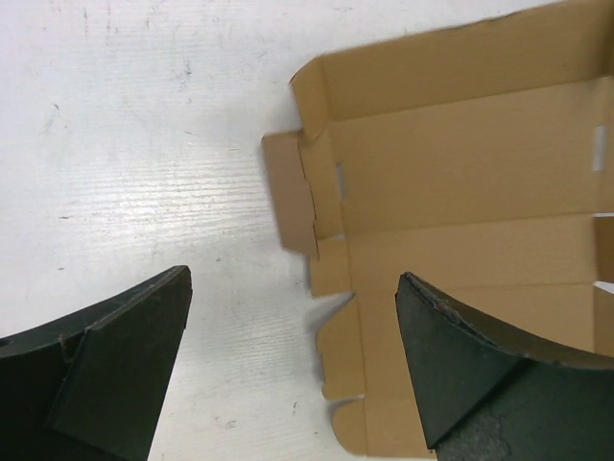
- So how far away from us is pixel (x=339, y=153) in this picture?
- 0.299 m
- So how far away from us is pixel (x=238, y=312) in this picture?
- 0.297 m
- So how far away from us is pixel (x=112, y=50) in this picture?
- 0.275 m
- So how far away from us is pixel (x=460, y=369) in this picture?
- 0.087 m
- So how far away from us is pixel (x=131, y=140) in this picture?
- 0.278 m
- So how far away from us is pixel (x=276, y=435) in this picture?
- 0.304 m
